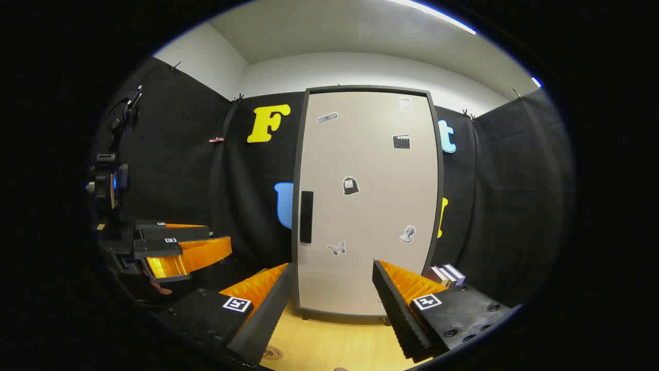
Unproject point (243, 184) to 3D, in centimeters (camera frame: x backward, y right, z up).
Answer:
(-90.5, -53.3, 3.2)

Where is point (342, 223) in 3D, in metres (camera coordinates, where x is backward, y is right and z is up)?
(-0.375, 0.025, -0.089)

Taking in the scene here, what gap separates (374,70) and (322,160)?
1.121 meters

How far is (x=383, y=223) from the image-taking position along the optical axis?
0.352 meters

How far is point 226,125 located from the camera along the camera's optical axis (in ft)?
3.040

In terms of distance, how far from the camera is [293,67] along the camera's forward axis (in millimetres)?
995

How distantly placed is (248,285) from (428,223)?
371 millimetres

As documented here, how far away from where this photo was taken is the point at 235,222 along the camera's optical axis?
35.43 inches

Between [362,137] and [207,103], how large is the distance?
3.586ft

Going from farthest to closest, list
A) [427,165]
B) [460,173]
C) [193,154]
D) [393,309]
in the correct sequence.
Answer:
[460,173]
[193,154]
[427,165]
[393,309]

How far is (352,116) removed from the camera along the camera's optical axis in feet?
1.266

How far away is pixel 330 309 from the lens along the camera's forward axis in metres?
0.365

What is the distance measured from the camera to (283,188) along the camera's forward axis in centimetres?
88.6

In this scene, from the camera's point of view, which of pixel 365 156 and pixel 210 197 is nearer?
pixel 365 156

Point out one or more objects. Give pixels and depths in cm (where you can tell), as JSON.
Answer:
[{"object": "small round coaster", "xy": [271, 353]}, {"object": "tall cabinet", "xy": [368, 206], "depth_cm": 36.3}, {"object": "yellow wooden tabletop", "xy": [329, 345]}, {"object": "stand", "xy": [110, 175]}, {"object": "dark vertical handle", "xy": [307, 216], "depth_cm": 39.8}]

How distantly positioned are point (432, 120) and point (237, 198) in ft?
3.423

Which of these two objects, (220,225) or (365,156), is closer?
(365,156)

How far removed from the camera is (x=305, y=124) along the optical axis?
422mm
